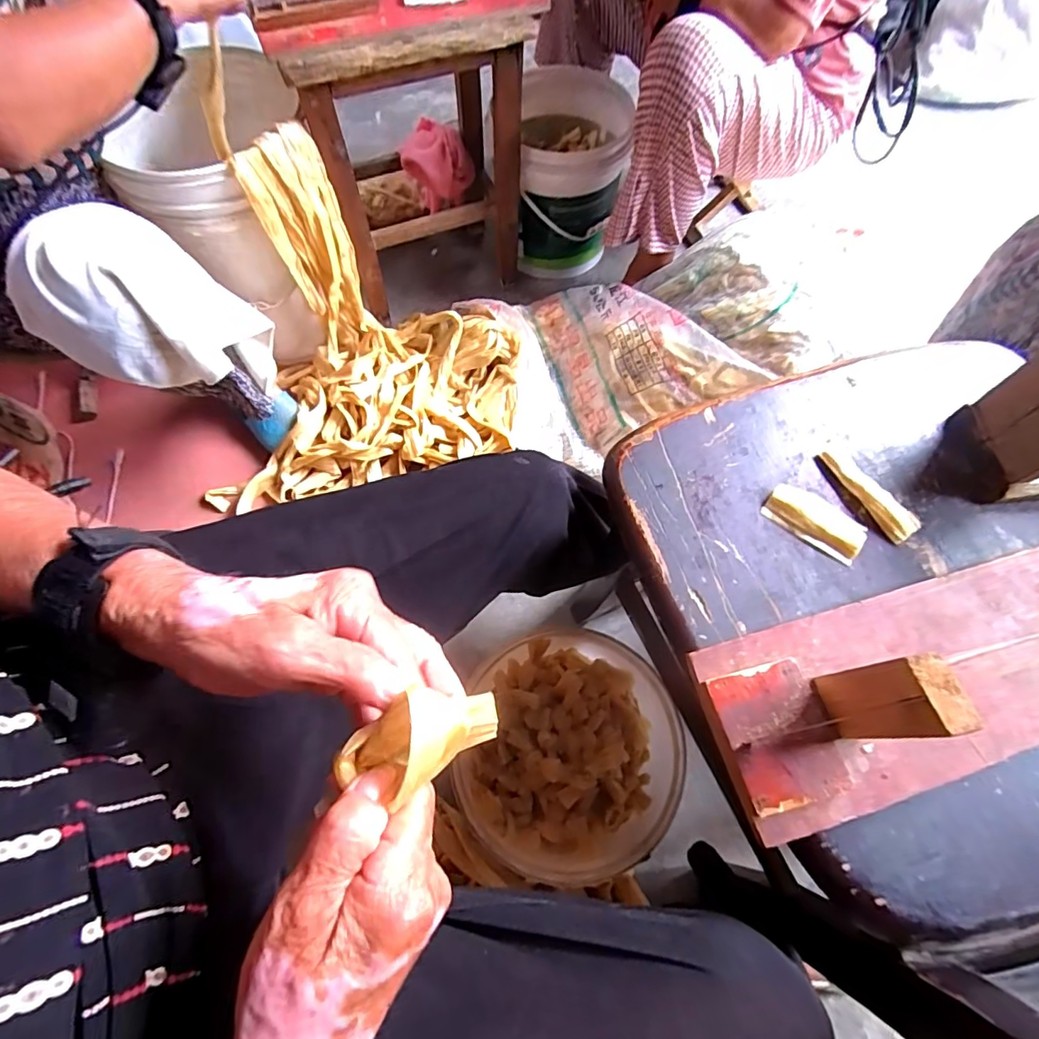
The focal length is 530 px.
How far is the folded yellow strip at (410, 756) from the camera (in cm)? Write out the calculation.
Edges: (342, 791), (469, 696)
Actual span ~ 6.7 cm
Span in pixels = sqrt((469 - 342)**2 + (791 - 696)**2) = 159 px
Depth = focal length * actual span / span in pixels = 530 * 6.7 / 159 = 22.3 cm
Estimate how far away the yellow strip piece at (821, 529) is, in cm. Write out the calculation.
Edges: (769, 494), (862, 549)
Actual span ~ 8.4 cm
Span in pixels = sqrt((862 - 769)**2 + (549 - 494)**2) = 108 px
Depth = focal length * actual span / span in pixels = 530 * 8.4 / 108 = 41.2 cm
